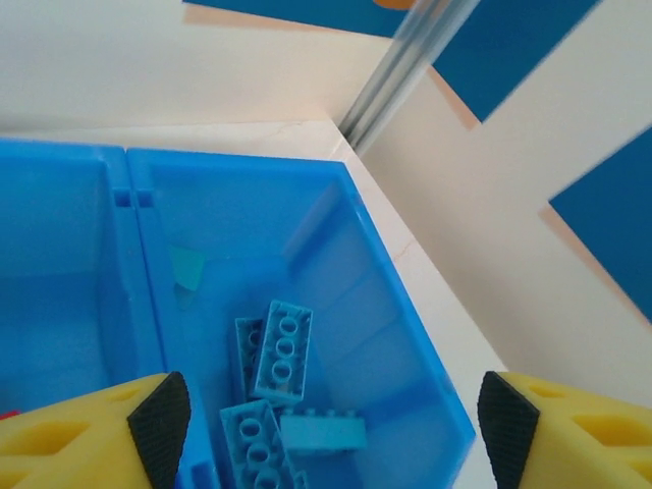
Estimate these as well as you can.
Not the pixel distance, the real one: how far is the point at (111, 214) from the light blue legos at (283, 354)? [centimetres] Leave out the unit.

14

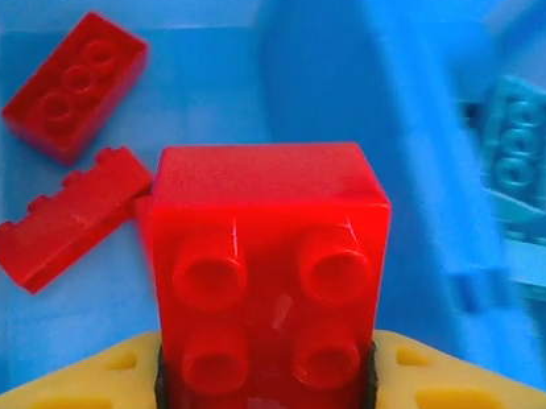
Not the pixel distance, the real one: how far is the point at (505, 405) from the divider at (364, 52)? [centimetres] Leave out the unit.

12

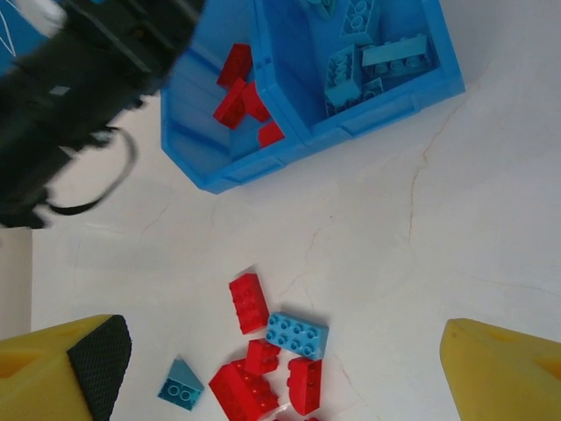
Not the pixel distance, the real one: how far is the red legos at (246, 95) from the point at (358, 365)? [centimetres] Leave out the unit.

34

